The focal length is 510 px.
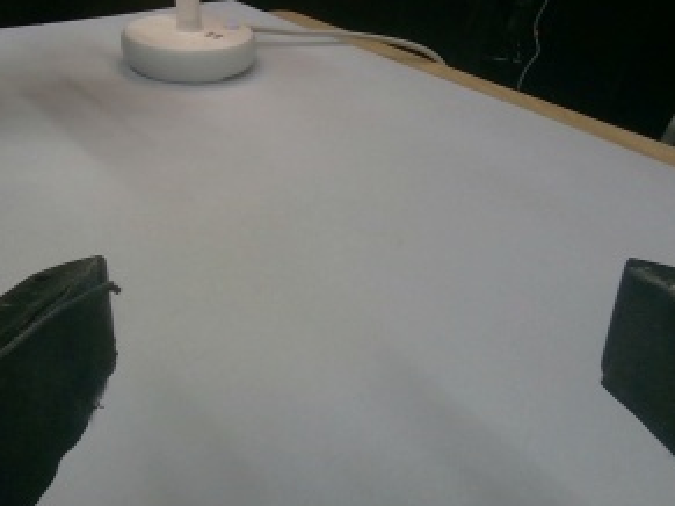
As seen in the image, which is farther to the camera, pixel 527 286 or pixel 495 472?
pixel 527 286

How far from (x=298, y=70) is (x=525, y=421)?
0.38 meters

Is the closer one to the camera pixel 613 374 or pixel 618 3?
pixel 613 374

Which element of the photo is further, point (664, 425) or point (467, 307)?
point (467, 307)

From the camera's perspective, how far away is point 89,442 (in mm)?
165

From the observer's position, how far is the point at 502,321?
0.24 m

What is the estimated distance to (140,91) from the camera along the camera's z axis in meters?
0.39

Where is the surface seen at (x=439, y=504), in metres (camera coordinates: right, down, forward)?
(0.033, 0.081, 0.165)

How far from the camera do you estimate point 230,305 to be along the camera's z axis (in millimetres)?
223

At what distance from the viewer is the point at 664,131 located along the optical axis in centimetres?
157.3

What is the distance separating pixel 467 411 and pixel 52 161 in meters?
0.28

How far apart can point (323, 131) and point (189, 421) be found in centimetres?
24.9

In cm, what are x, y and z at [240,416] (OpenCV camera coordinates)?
(-3.5, 5.9, 18.1)

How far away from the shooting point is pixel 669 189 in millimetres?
358

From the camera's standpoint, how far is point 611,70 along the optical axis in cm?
160.7

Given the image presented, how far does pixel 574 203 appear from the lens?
330 millimetres

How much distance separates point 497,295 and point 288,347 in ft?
0.35
